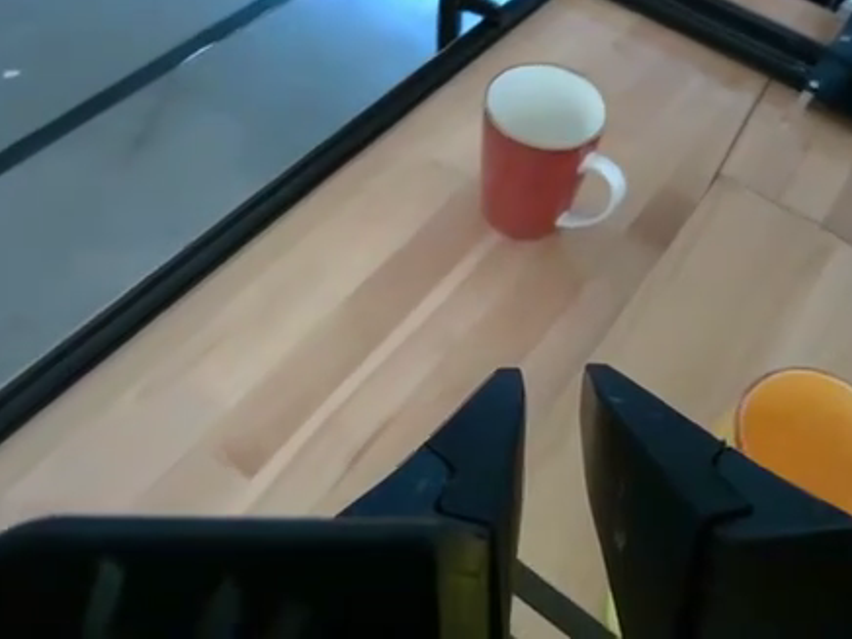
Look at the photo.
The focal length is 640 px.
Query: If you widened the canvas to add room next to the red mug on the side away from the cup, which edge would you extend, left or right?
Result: left
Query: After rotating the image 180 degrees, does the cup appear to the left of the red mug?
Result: yes
